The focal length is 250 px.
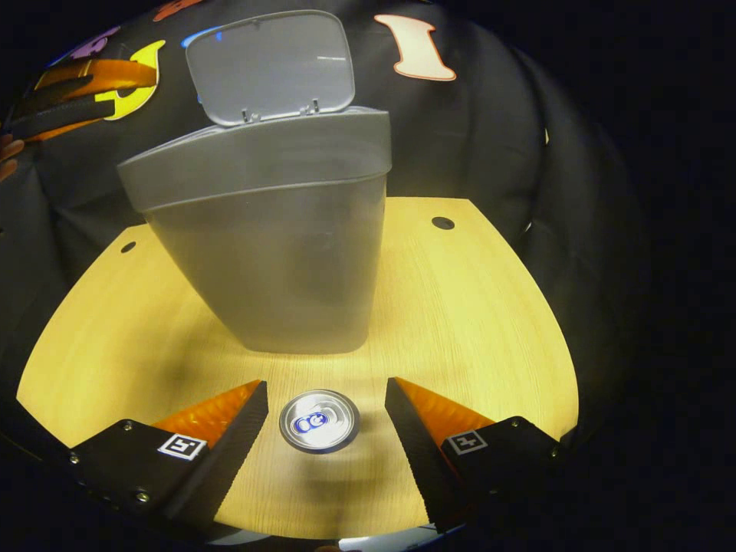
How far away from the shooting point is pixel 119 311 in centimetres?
27.1

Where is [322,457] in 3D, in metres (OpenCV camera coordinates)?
(-0.039, 0.224, 0.194)

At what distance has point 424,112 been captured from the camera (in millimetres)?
447

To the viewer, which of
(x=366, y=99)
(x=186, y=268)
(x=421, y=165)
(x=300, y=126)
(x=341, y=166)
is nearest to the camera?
(x=300, y=126)

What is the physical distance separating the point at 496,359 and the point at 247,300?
0.332 metres

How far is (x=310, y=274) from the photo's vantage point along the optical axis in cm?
18.1

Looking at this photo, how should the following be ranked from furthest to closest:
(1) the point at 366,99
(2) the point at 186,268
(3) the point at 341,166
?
(1) the point at 366,99
(2) the point at 186,268
(3) the point at 341,166

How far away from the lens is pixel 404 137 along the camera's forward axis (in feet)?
1.627

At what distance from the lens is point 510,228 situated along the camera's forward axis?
0.732 m

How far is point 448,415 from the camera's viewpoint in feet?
0.324

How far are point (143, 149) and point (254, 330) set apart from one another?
63.5 centimetres

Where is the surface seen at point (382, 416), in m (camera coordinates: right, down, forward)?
(0.023, 0.181, 0.238)

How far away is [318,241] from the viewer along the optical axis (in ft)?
0.520

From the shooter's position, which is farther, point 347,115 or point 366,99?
point 366,99

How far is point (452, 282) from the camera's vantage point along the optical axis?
40.7 centimetres

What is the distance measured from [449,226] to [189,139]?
21.04 inches

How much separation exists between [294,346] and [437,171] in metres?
0.576

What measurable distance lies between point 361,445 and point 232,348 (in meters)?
0.216

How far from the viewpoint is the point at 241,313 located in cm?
20.9

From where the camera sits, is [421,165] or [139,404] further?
[421,165]

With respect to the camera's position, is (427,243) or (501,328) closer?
(501,328)

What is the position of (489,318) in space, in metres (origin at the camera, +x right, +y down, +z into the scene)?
(0.198, 0.074, 0.356)

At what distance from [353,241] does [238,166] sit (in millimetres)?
95
